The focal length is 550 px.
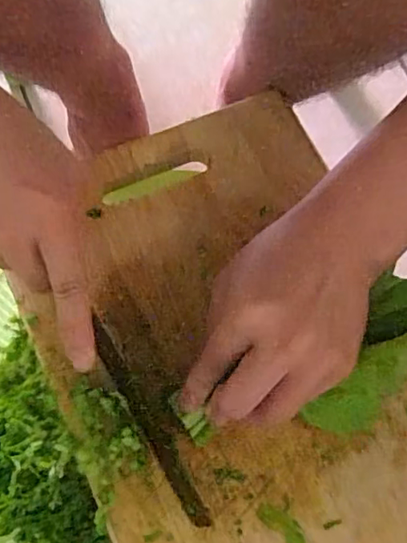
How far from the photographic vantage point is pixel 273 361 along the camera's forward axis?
10.44 inches

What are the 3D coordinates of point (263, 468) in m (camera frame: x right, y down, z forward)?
(0.037, 0.124, 0.327)

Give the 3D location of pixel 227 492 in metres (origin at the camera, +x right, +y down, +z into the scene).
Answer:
(0.015, 0.137, 0.320)

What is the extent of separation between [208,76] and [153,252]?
32.2 cm

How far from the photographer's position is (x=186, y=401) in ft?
1.038

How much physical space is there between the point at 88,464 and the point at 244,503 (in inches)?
3.86

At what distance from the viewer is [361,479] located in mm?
326

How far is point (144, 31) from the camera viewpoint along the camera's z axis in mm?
655

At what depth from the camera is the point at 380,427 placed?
0.341m

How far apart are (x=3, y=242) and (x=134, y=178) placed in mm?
133

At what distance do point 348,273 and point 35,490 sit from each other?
24.3 centimetres

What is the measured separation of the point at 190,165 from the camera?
1.390 feet

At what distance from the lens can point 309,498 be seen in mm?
319

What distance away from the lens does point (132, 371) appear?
34.8cm

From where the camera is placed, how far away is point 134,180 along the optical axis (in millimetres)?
414

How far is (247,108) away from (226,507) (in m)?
0.295

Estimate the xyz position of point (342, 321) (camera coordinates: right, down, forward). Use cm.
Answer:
(7.2, 2.8, 28.4)
